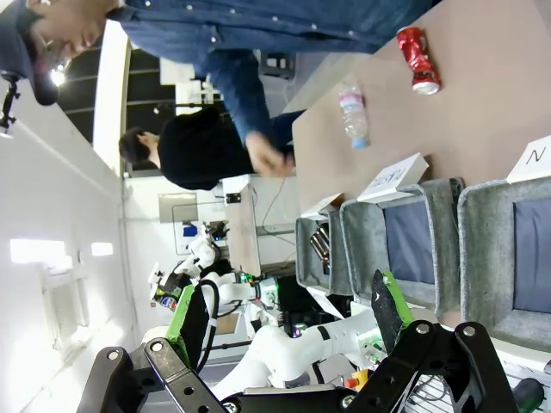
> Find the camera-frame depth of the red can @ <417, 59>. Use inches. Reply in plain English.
About 18.8 inches.
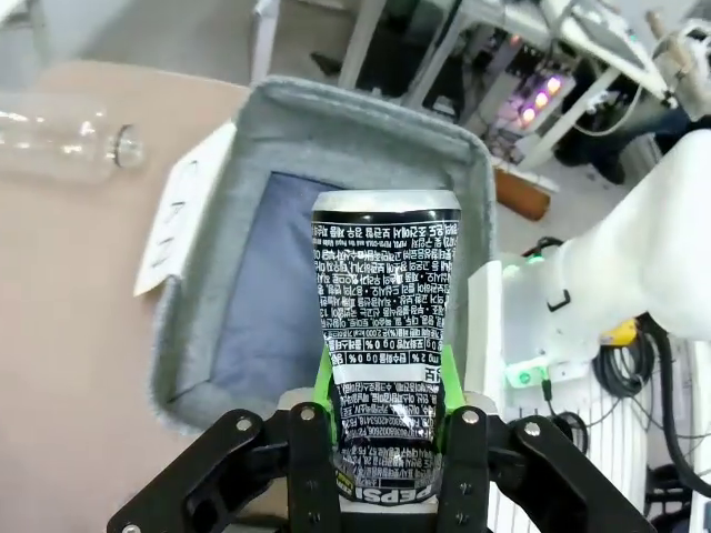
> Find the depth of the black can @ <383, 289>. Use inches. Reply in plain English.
About 4.3 inches.
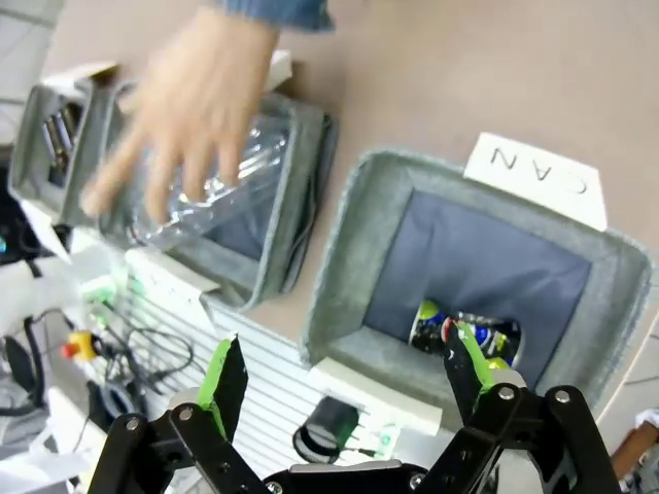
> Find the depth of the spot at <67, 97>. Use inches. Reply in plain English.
About 22.0 inches.
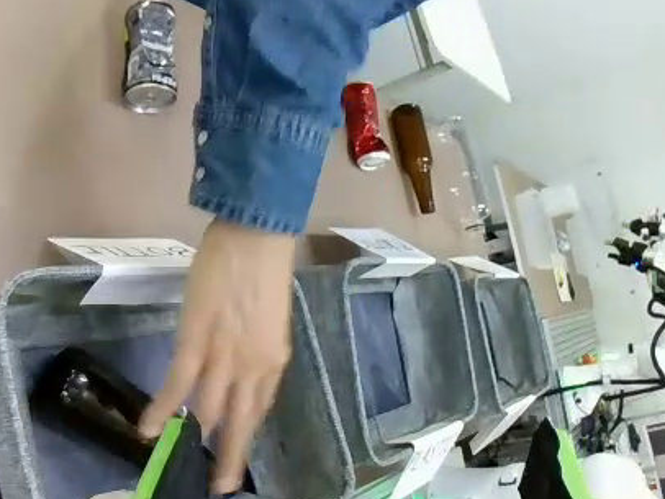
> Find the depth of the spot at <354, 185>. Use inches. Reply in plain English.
About 34.1 inches.
